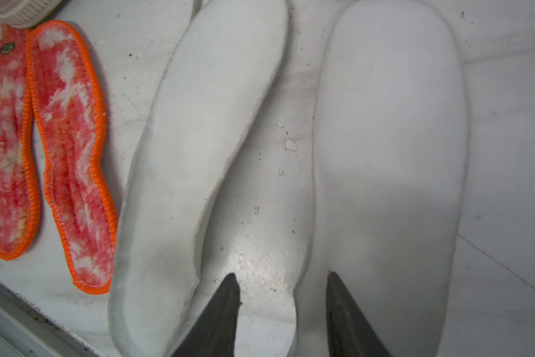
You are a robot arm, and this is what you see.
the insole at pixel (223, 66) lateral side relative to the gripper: Left
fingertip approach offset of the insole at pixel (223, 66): 114 mm
